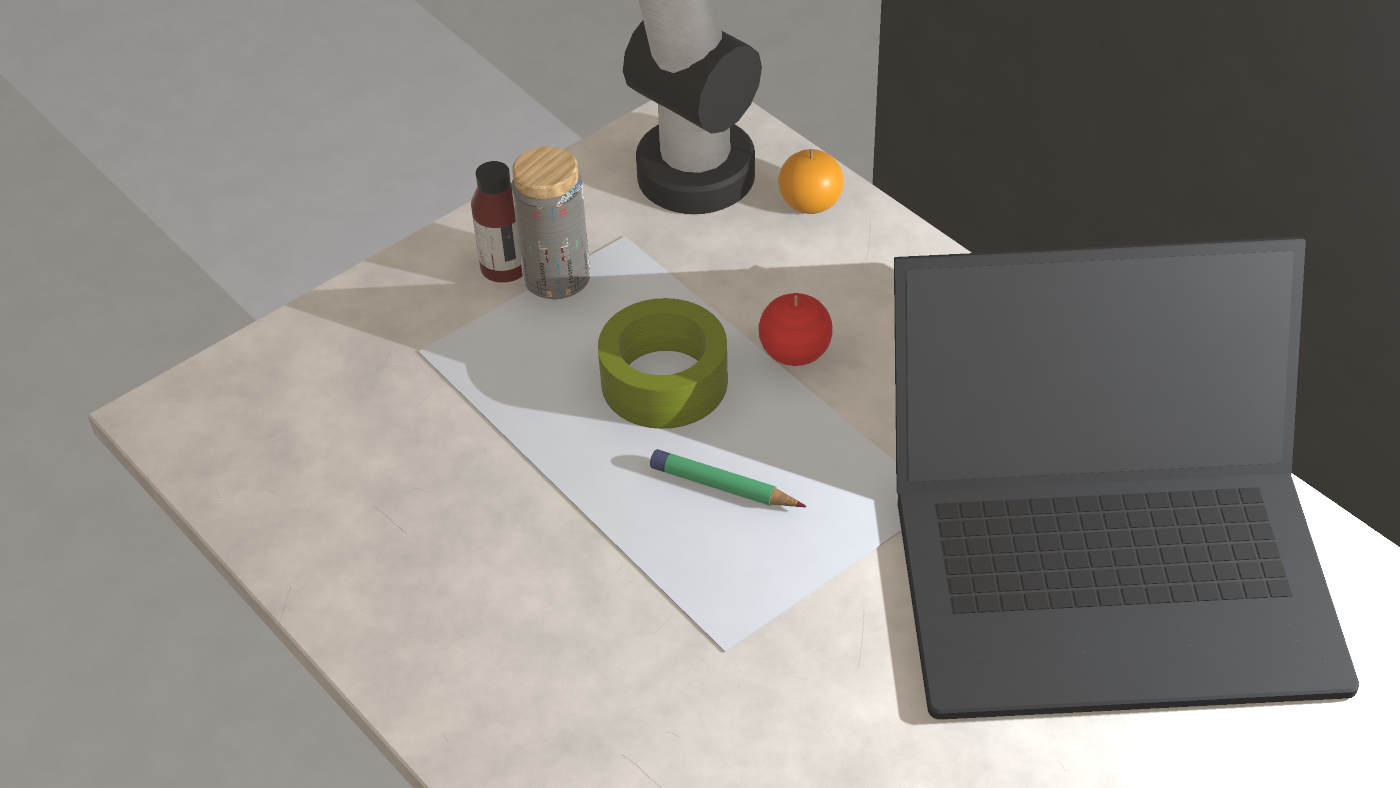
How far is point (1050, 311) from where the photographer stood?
5.185 feet

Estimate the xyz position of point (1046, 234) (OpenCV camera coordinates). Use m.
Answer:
(0.380, -0.175, 2.184)

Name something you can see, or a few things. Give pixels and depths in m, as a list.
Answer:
- jar (550, 222): 1.738 m

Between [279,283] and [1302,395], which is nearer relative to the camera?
[1302,395]

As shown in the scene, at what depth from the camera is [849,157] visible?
293.2 centimetres

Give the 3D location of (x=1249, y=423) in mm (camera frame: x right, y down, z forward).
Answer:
(446, 24, 1617)

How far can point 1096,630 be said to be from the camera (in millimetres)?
1530

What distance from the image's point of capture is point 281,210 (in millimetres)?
2884

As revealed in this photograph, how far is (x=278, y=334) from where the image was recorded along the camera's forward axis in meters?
1.794

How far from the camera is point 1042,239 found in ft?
7.199

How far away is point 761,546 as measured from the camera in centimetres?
161.0

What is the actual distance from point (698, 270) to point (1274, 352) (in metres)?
0.527

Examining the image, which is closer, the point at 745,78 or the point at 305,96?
the point at 745,78

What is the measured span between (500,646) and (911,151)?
0.975m

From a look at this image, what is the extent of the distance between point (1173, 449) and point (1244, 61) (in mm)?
422

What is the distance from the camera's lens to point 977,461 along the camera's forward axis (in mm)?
1622

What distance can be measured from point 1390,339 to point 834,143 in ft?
4.010

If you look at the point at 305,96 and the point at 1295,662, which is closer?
the point at 1295,662
